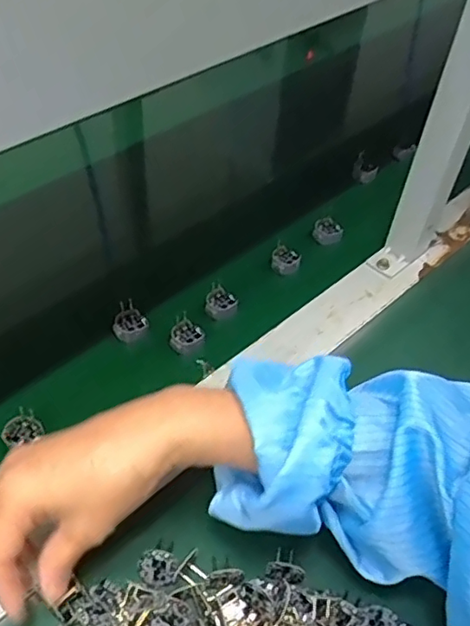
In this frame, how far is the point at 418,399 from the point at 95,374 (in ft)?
1.211

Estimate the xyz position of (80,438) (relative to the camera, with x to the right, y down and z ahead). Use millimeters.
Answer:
(-82, 67, 312)

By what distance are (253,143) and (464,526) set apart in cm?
87.1

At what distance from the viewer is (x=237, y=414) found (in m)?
0.327

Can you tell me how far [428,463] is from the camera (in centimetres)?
34.0

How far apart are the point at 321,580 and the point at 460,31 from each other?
0.388 m

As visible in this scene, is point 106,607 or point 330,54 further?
point 330,54

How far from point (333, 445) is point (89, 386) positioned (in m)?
0.364

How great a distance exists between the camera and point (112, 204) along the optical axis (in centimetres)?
89.6

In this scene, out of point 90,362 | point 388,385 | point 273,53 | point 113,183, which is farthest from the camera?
point 273,53

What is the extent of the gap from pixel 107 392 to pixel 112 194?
375 mm

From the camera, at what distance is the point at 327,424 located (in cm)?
32.4

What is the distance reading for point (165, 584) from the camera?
0.362 metres

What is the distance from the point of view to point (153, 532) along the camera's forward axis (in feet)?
1.255

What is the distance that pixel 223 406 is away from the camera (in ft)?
1.087

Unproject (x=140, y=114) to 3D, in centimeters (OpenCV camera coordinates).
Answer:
(-12.4, -25.9, 80.9)

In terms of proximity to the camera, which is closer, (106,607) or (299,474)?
(299,474)

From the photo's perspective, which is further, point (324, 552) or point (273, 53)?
point (273, 53)

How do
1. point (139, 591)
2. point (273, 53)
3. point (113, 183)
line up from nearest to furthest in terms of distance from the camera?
point (139, 591), point (113, 183), point (273, 53)

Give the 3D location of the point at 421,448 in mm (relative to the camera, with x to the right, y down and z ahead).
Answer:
(105, 76, 338)

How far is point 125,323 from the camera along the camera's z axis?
50.9 centimetres

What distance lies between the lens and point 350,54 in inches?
42.37

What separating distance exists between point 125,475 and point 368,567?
159 mm
